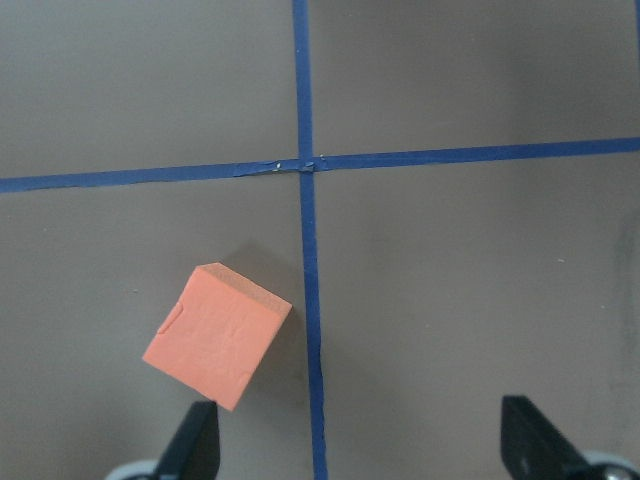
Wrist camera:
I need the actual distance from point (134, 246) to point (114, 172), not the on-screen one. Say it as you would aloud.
two inches
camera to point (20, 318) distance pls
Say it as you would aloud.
twelve inches
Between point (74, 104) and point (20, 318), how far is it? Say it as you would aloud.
six inches
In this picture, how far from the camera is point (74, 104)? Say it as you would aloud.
twelve inches
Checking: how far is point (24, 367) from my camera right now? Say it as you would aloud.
twelve inches
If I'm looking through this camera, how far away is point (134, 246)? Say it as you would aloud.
twelve inches
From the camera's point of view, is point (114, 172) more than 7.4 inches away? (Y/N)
Y
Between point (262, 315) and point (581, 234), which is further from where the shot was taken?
point (581, 234)
